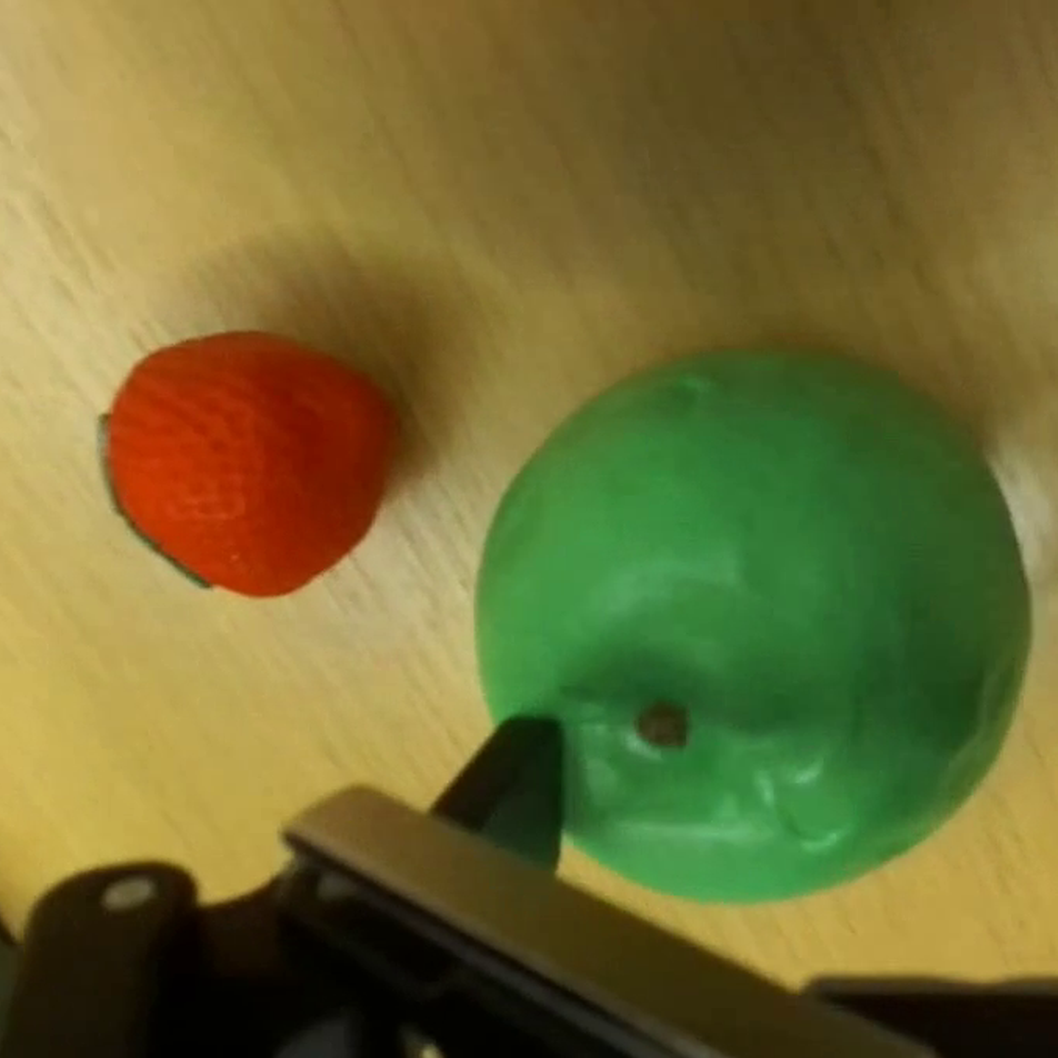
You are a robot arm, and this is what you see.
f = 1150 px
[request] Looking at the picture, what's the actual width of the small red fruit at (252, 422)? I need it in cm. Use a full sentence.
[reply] The width across the small red fruit at (252, 422) works out to 4.5 cm.
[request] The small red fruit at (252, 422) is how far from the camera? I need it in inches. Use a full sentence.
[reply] The z-distance from the camera to the small red fruit at (252, 422) is 7.2 in.
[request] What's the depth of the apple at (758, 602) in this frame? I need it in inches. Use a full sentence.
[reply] Along the camera's viewing axis, the apple at (758, 602) is 5.4 in out.
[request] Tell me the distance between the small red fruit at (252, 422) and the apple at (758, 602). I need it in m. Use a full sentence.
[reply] The straight-line distance between the small red fruit at (252, 422) and the apple at (758, 602) is 0.092 m.
